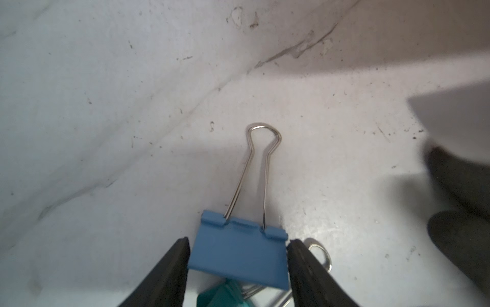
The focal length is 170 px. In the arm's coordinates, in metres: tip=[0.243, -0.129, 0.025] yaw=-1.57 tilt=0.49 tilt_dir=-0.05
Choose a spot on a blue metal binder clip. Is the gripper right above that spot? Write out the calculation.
Blue metal binder clip: pixel (239, 256)
Where the gripper would land: (241, 248)
Gap right in the image ≈ -0.001 m
Gap up in the image ≈ -0.001 m
Image right, in the arm's axes = (cos(yaw), sin(yaw)) = (cos(-1.57), sin(-1.57)) = (0.001, -1.000)
Image up, in the arm's axes = (-sin(yaw), cos(yaw)) = (1.000, 0.001)
Move = gap right × image right + gap up × image up = -0.001 × (0.001, -1.000) + (-0.001) × (1.000, 0.001) = (-0.001, 0.001) m
Goal = tip + move = (0.243, -0.129) + (-0.001, 0.001) = (0.242, -0.128) m
Length of the move = √((-0.001)² + 0.001²) = 0.001 m
Lined up (within 0.02 m)? 0.001 < 0.02, so yes
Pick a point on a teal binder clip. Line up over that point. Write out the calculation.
Teal binder clip: pixel (222, 295)
Where the gripper would land: (241, 248)
Gap right in the image ≈ -0.010 m
Gap up in the image ≈ -0.025 m
Image right, in the arm's axes = (cos(yaw), sin(yaw)) = (cos(-1.57), sin(-1.57)) = (0.001, -1.000)
Image up, in the arm's axes = (-sin(yaw), cos(yaw)) = (1.000, 0.001)
Move = gap right × image right + gap up × image up = -0.010 × (0.001, -1.000) + (-0.025) × (1.000, 0.001) = (-0.025, 0.010) m
Goal = tip + move = (0.243, -0.129) + (-0.025, 0.010) = (0.218, -0.119) m
Length of the move = √((-0.025)² + 0.010²) = 0.027 m
Lined up before moving (within 0.02 m)? 0.027 ≥ 0.02, so no
